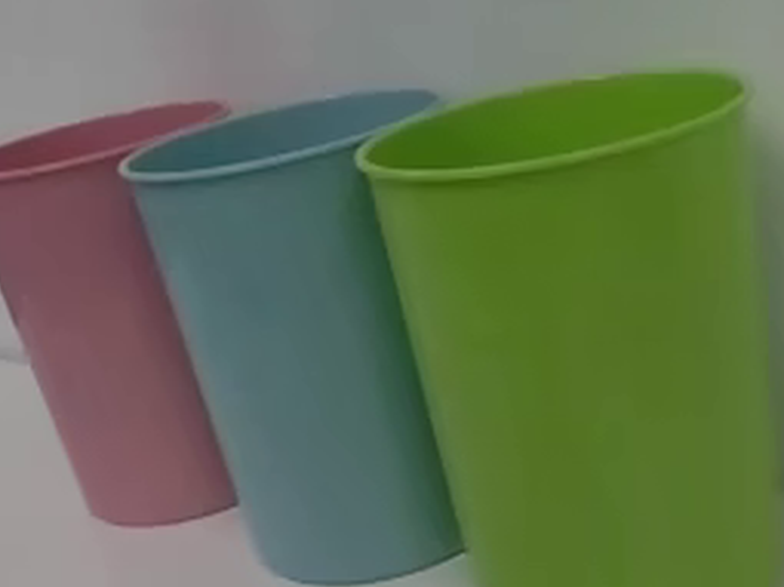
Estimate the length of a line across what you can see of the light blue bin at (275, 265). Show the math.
True size ~ 25.9 cm
Opposite edges: (279, 108), (302, 578)
Size in pixels = sqrt((302 - 279)**2 + (578 - 108)**2) = 471 px
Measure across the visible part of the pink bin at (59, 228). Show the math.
True size ~ 25.3 cm
Opposite edges: (90, 122), (96, 516)
Size in pixels = sqrt((96 - 90)**2 + (516 - 122)**2) = 394 px
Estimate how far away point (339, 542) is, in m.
0.615
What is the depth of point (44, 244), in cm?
65.1
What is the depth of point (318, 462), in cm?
59.5
